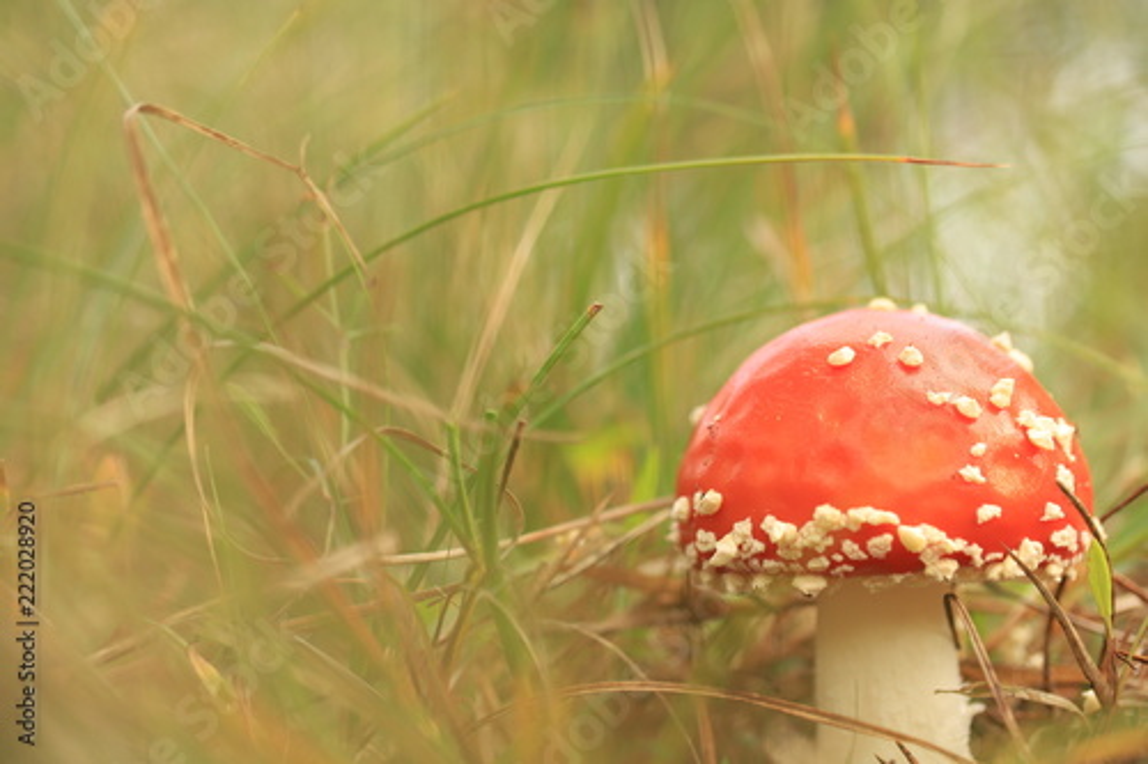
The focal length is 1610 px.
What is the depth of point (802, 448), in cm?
27.3
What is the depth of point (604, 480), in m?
0.382
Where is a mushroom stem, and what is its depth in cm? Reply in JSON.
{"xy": [889, 671], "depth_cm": 29.9}
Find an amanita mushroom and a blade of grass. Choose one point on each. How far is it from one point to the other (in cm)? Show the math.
Amanita mushroom: at (882, 503), depth ≈ 26.6 cm
Blade of grass: at (616, 175), depth ≈ 27.2 cm
Offset across the image ≈ 7.0 cm
Depth offset = 27.2 - 26.6 = 0.6 cm
Distance = sqrt(offset across the image^2 + depth offset^2) = sqrt(7.0^2 + 0.6^2) = 7.0 cm
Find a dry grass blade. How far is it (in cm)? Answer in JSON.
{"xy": [742, 700], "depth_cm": 28.5}
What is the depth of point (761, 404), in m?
0.283
